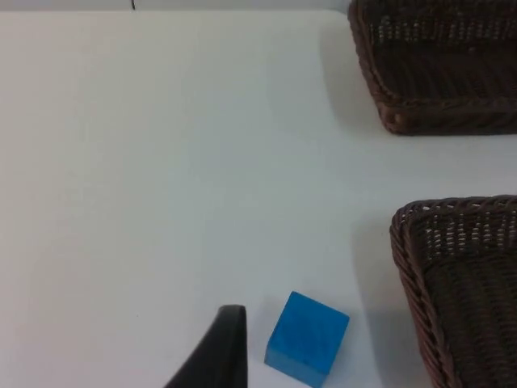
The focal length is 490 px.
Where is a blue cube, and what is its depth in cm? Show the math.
Position in the image: (308, 338)
Edge pixels: (275, 326), (336, 354)
Size in pixels = sqrt((336 - 275)**2 + (354 - 326)**2) = 67 px
Real size ~ 4.8 cm
Depth = focal length * real size / size in pixels = 490 * 4.8 / 67 = 35.1 cm
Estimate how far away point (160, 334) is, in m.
0.414
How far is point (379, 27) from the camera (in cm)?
60.3
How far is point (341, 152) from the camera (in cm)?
53.7
